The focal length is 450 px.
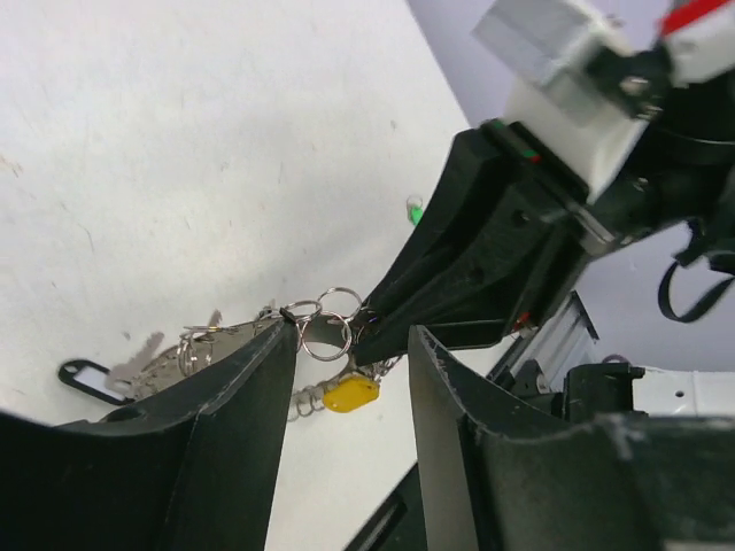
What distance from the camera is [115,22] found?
13.86 inches

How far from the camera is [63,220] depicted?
0.945ft

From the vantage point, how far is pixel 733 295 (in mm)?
603

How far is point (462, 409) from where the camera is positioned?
0.079m

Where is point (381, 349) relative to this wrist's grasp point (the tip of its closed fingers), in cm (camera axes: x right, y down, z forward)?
(1.3, 1.7, 7.8)

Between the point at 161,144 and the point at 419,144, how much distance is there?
33.2 centimetres

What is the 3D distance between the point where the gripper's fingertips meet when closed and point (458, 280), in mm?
71

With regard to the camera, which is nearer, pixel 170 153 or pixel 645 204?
pixel 645 204

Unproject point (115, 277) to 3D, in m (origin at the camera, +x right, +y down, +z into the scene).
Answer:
(-0.166, -0.002, 0.299)

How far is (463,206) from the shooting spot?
0.657ft

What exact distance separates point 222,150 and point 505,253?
0.285m

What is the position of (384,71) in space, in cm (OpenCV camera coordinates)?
(2.4, -26.8, 57.7)

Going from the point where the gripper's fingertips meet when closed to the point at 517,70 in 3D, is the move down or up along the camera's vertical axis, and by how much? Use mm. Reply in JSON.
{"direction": "up", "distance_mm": 85}

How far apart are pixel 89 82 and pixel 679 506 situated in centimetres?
40.2

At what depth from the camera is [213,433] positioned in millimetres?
71

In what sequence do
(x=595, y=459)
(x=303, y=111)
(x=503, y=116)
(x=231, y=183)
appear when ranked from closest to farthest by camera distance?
(x=595, y=459) < (x=503, y=116) < (x=231, y=183) < (x=303, y=111)

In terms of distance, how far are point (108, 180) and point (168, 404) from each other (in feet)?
0.956

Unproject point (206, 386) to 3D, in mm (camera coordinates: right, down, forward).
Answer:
(-32, 21, 89)

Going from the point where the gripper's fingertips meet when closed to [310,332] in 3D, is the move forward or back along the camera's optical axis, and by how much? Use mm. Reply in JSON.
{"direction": "forward", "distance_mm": 69}

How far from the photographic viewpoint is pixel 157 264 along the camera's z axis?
32.0cm

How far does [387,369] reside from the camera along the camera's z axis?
0.275m

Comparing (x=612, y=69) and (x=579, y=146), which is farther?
(x=579, y=146)

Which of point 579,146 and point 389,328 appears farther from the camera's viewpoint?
point 389,328

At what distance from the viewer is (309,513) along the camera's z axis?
340 mm

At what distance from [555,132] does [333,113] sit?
354mm

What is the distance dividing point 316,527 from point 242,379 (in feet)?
0.980

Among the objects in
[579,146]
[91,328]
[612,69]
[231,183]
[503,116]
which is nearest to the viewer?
[612,69]
